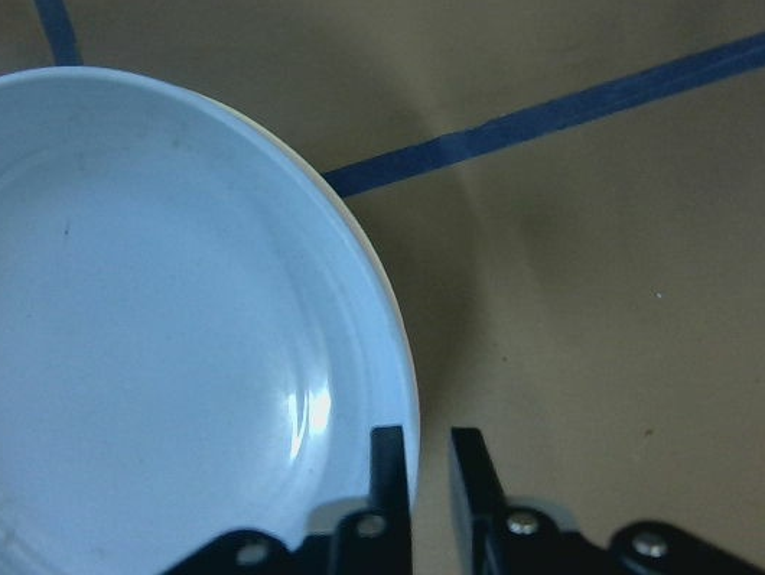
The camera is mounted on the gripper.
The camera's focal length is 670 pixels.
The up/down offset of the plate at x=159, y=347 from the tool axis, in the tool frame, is 13 mm up.
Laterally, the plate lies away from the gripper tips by 84 mm to the left.
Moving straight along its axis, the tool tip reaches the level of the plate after 61 mm.
